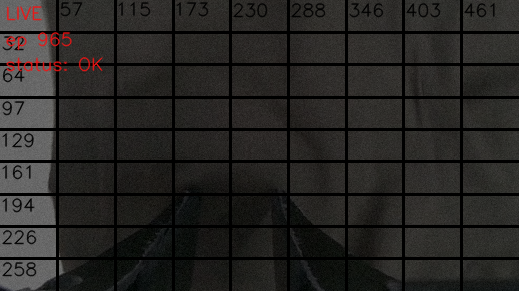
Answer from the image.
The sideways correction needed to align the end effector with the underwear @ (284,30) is 1.7cm right.
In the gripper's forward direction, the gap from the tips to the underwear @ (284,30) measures 4.2cm.
